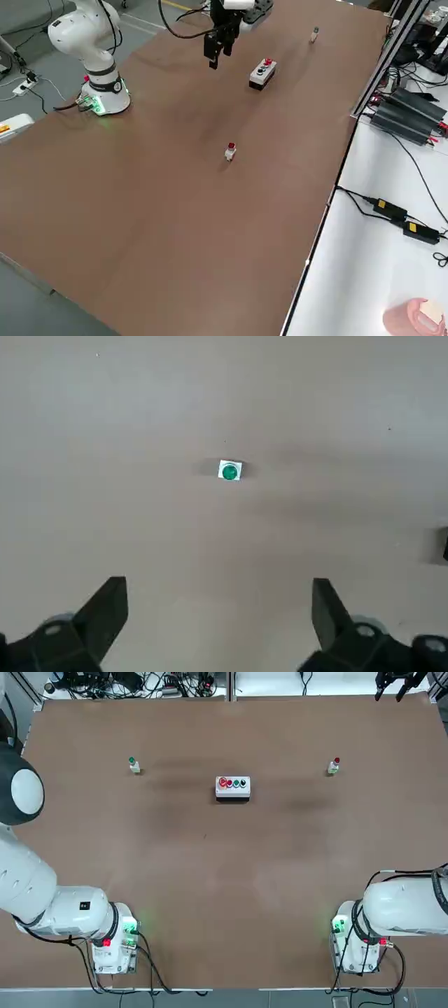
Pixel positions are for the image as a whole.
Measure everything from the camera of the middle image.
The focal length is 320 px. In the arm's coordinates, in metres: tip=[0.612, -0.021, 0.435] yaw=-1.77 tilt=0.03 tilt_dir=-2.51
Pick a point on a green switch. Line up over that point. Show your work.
Green switch: pixel (230, 470)
Where the gripper would land: (231, 478)
Offset right in the image ≈ -0.002 m
Offset up in the image ≈ 0.013 m
Image right, in the arm's axes = (cos(yaw), sin(yaw)) = (cos(-1.77), sin(-1.77)) = (-0.198, -0.980)
Image up, in the arm's axes = (-sin(yaw), cos(yaw)) = (0.980, -0.198)
Move = offset right · image right + offset up · image up = -0.002 · (-0.198, -0.980) + 0.013 · (0.980, -0.198) = (0.013, -0.001) m
New position = tip + move = (0.612, -0.021) + (0.013, -0.001) = (0.625, -0.022) m
Distance to move = √(0.013² + (-0.001)²) = 0.013 m
Lined up before moving (within 0.02 m)? 0.013 < 0.02, so yes
